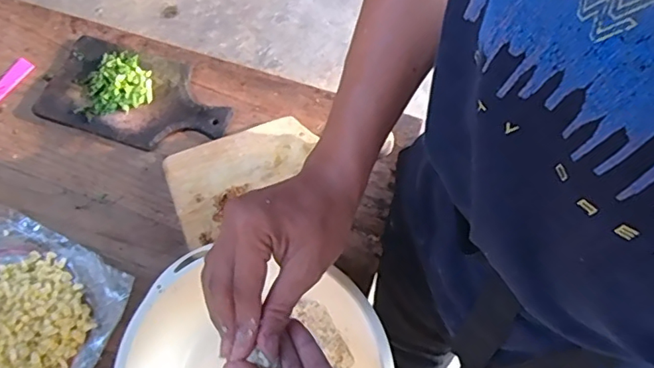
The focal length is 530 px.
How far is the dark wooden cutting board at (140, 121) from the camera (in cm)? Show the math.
Edges: (56, 74), (228, 126)
Real size ≈ 24.3 cm
Size in the image = √((228 - 56)² + (126 - 74)²) = 180 px
Depth = focal length · real size / size in the image = 530 · 24.3 / 180 = 71.5 cm
